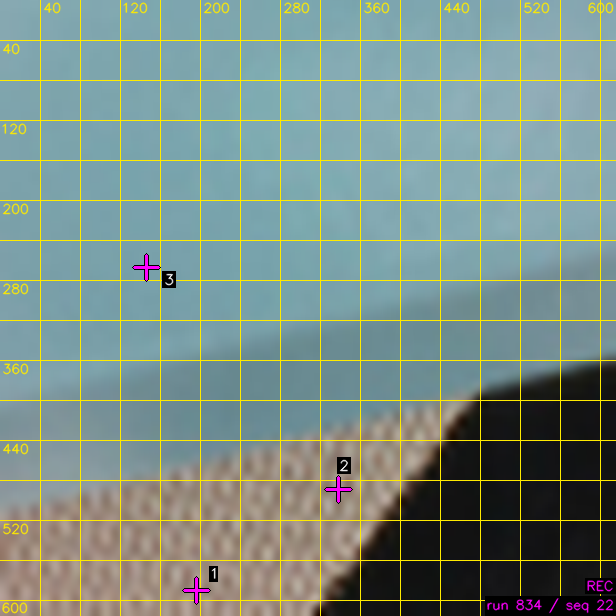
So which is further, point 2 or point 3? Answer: Point 2.
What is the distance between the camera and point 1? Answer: 135 mm.
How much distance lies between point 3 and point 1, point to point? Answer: 84 mm.
